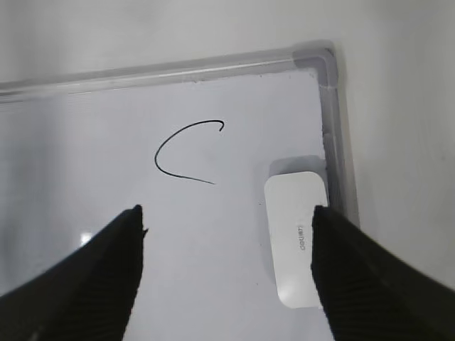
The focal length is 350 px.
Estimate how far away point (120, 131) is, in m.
0.421
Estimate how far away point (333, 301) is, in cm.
10.3
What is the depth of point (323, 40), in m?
0.389
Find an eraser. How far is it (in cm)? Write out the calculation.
Location: (297, 238)
Endpoints: (295, 172), (298, 308)
Size in pixels = sqrt((298 - 295)**2 + (308 - 172)**2) = 136 px
Actual size ~ 13.3 cm
Depth = focal length * actual size / size in pixels = 350 * 13.3 / 136 = 34.2 cm
